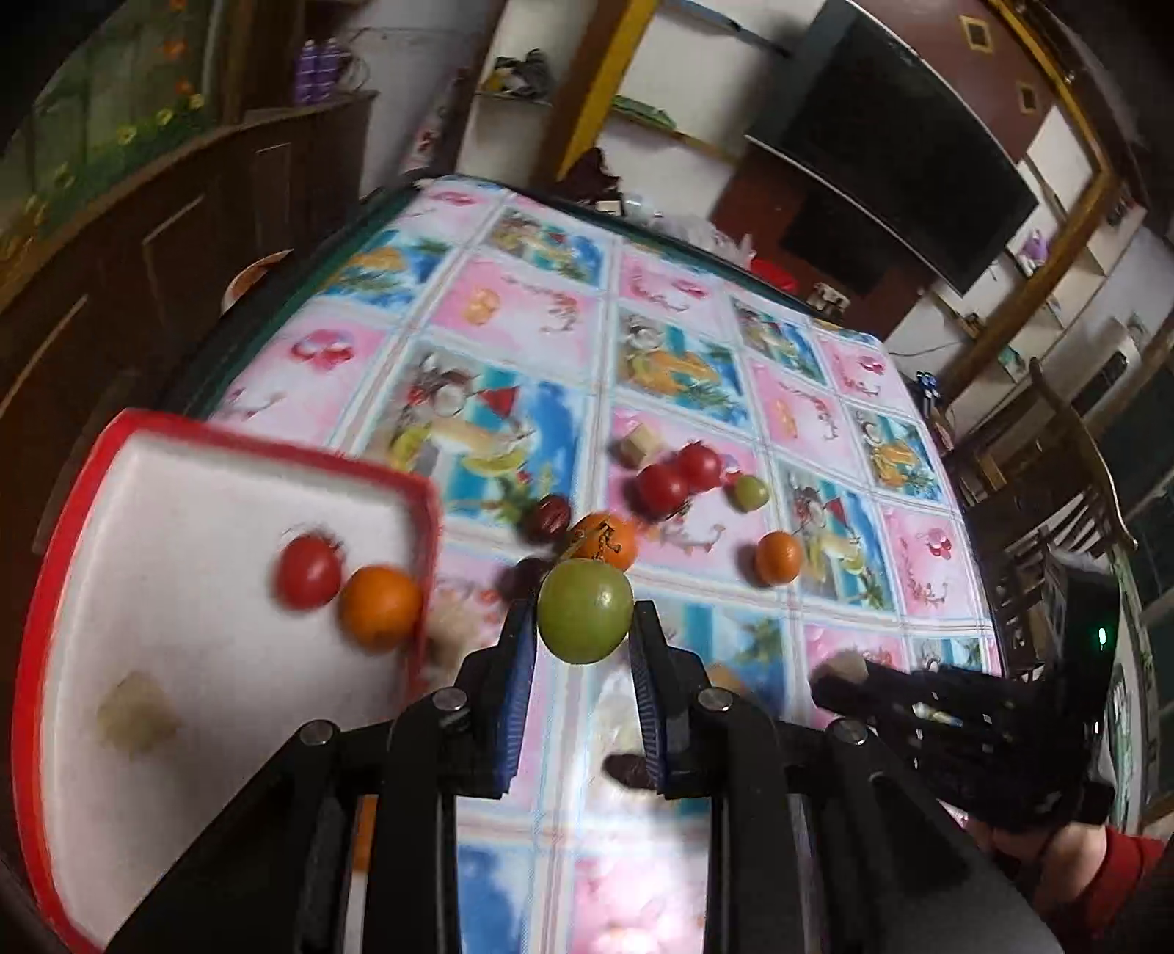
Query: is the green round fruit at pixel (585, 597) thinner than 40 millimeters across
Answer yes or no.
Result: Yes
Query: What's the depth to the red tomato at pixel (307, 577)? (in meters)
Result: Approximately 0.156 meters
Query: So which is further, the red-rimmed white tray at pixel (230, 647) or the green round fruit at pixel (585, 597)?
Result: The red-rimmed white tray
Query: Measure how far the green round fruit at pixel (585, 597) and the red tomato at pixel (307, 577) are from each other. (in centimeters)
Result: Approximately 12.3 centimeters
